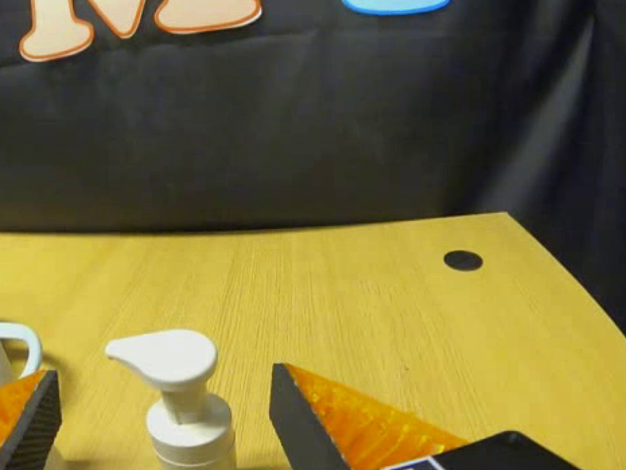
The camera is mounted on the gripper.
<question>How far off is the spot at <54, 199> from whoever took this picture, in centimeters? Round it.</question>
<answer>I'd say 61 centimeters.</answer>
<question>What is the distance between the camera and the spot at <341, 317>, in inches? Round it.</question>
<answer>Looks like 19 inches.</answer>
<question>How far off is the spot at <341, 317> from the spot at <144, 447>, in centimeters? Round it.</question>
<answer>Best guess: 26 centimeters.</answer>
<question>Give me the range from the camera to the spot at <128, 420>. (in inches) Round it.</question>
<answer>Roughly 13 inches from the viewpoint.</answer>
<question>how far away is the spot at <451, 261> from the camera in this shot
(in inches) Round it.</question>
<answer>The camera is 23 inches from the spot at <451, 261>.</answer>
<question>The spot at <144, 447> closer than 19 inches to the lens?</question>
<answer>Yes</answer>
